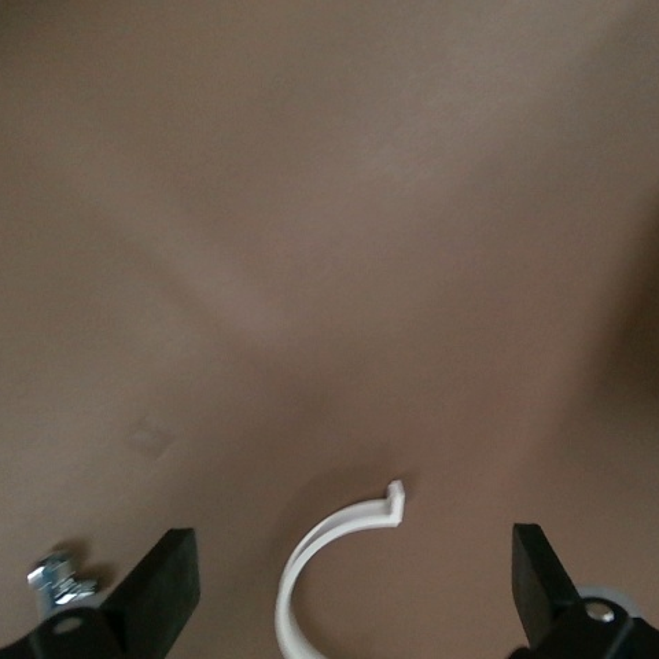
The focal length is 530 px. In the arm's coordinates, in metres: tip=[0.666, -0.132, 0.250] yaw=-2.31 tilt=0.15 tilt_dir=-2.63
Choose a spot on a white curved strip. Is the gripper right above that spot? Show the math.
White curved strip: pixel (382, 514)
Where the gripper would land: (333, 372)
Offset right in the picture: about 0.034 m
Offset up in the picture: about -0.112 m
Picture right, in the arm's axes = (cos(yaw), sin(yaw)) = (cos(-2.31), sin(-2.31)) = (-0.674, -0.739)
Picture up, in the arm's axes = (-sin(yaw), cos(yaw)) = (0.739, -0.674)
Move = offset right * picture right + offset up * picture up = 0.034 * (-0.674, -0.739) + (-0.112) * (0.739, -0.674) = (-0.106, 0.050) m
Target = tip + move = (0.666, -0.132) + (-0.106, 0.050) = (0.560, -0.082) m
Distance to move = sqrt((-0.106)^2 + 0.050^2) = 0.117 m
Lined up (within 0.02 m)? 0.117 >= 0.02, so no
